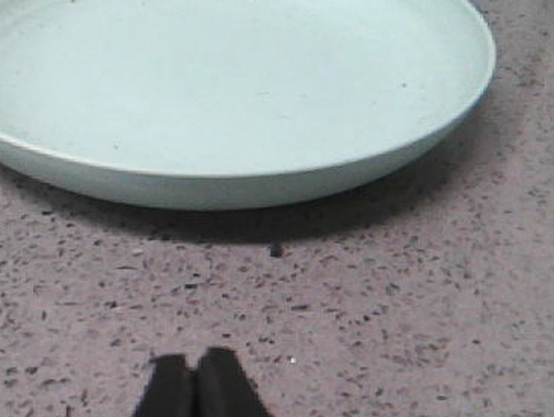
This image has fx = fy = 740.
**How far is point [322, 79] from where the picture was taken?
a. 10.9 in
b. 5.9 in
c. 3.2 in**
a

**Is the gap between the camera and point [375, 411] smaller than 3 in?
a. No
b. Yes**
a

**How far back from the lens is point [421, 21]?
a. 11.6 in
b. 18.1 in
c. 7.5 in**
a

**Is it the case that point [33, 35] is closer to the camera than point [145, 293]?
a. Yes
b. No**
b

